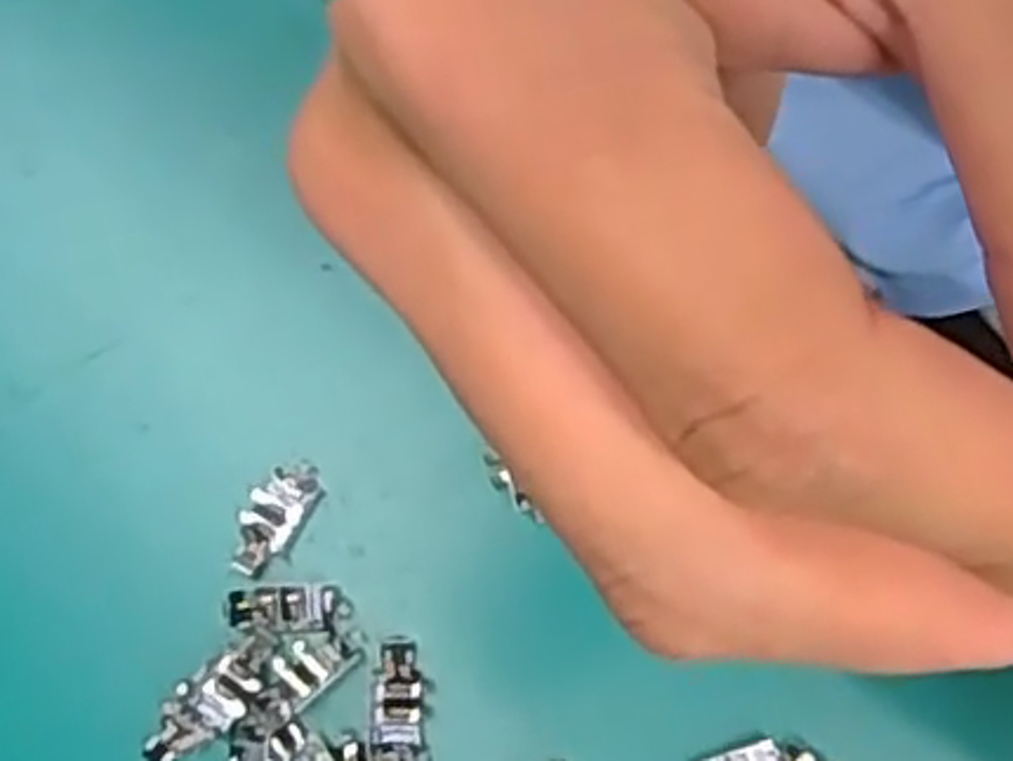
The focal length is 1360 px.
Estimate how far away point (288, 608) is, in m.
0.293
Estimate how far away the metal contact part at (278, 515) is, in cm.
30.1
